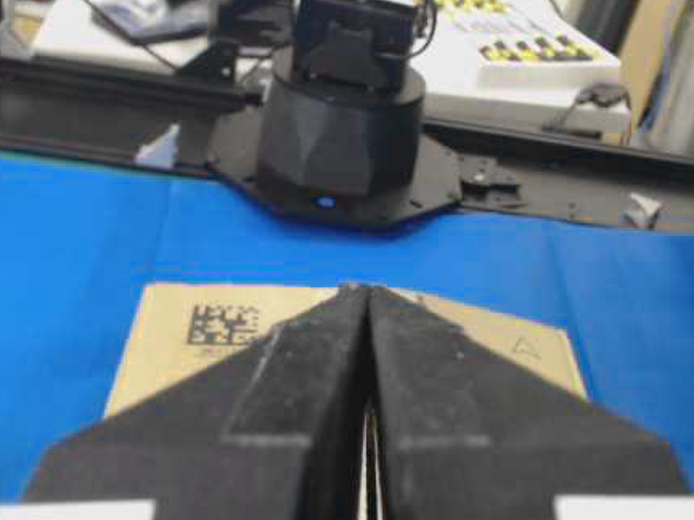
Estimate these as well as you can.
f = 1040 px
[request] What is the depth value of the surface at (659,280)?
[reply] Close to 77.1 centimeters.
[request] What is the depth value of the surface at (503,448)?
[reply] Close to 7.3 centimeters.
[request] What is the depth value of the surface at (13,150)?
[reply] Close to 86.2 centimeters.
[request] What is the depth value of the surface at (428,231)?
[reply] Close to 78.9 centimeters.
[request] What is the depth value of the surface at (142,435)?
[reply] Close to 7.7 centimeters.
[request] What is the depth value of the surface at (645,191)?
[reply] Close to 91.2 centimeters.
